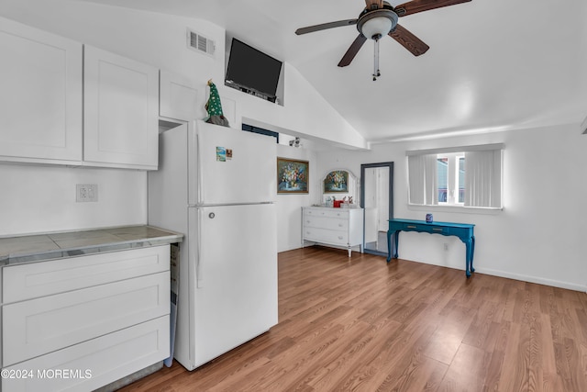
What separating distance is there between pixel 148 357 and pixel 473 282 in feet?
12.8

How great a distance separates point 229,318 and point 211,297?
0.78 feet

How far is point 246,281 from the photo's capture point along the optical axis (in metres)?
2.11

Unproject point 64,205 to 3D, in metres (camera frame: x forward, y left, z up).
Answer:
(1.89, 1.59, -0.06)

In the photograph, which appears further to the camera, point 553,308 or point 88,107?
point 553,308

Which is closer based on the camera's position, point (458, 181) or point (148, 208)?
point (148, 208)

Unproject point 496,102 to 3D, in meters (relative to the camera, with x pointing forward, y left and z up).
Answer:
(3.31, -2.47, 1.14)

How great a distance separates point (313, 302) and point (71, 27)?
311cm

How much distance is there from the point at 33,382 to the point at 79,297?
408mm

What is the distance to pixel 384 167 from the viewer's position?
16.8ft

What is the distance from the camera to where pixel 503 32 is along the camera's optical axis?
2.47 metres

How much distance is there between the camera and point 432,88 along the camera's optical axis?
10.9 feet

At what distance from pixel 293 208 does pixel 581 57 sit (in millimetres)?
4420

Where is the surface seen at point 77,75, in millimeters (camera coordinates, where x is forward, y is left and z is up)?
(1686, 1335, 743)

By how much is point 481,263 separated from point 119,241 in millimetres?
4610

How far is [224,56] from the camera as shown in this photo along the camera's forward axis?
8.79 feet

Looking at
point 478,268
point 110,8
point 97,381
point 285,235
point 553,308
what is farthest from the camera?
point 285,235

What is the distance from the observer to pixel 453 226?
396 centimetres

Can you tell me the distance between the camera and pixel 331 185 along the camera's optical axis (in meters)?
5.91

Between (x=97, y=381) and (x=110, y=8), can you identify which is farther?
(x=110, y=8)

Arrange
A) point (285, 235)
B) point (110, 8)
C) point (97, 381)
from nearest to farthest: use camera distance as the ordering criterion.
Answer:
point (97, 381), point (110, 8), point (285, 235)

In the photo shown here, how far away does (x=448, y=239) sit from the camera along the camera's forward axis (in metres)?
4.35

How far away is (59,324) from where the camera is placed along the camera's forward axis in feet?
4.62
